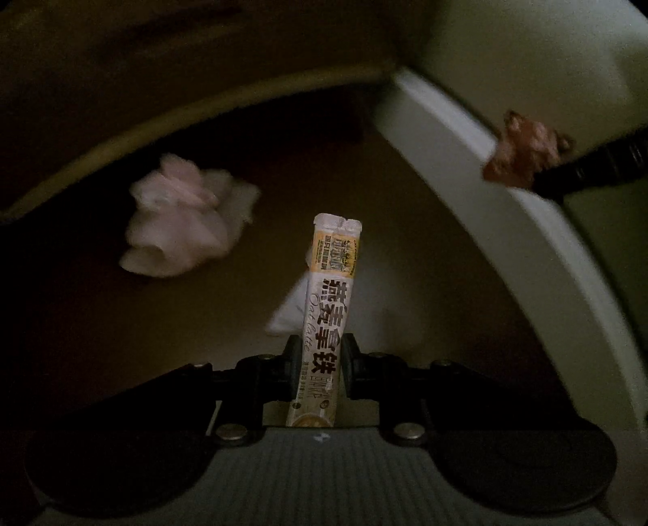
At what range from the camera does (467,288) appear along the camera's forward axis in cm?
34.5

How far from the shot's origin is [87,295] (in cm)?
28.7

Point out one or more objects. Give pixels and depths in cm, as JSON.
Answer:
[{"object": "white baseboard", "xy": [506, 227], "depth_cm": 30.2}, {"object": "crumpled pinkish plastic wad", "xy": [181, 227], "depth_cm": 28.1}]

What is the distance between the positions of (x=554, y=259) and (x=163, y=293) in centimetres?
42.9

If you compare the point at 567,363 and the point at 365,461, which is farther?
the point at 567,363

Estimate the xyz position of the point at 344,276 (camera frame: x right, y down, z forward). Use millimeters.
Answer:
(8, 3, 127)

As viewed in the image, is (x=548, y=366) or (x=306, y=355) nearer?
(x=306, y=355)

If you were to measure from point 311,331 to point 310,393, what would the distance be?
0.086ft

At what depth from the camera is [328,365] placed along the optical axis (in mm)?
121

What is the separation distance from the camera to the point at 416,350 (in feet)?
1.01

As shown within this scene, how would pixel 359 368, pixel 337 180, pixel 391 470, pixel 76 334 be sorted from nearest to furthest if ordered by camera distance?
pixel 391 470, pixel 359 368, pixel 76 334, pixel 337 180

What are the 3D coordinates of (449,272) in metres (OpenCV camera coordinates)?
(0.152, 0.005, 0.352)

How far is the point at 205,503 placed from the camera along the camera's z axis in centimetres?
4.0

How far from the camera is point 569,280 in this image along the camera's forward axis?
249mm

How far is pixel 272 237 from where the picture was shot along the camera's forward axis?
0.34 metres

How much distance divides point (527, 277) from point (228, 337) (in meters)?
0.34

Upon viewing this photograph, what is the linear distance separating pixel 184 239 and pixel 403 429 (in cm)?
28.1

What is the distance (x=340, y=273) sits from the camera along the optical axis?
0.13 meters
